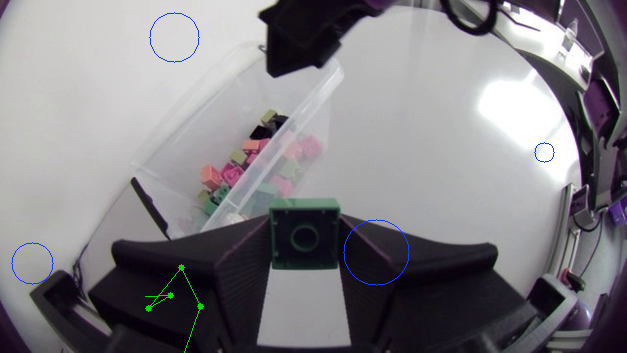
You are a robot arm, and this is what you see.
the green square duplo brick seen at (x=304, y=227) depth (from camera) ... 9.7 cm
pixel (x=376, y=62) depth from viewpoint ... 50.0 cm
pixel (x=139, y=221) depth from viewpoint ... 40.2 cm
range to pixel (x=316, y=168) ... 39.3 cm
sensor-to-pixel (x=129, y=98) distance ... 37.1 cm
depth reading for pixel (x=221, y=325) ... 4.1 cm
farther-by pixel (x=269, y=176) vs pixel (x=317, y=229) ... 16.2 cm
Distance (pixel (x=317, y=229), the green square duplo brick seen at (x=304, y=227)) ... 0.6 cm
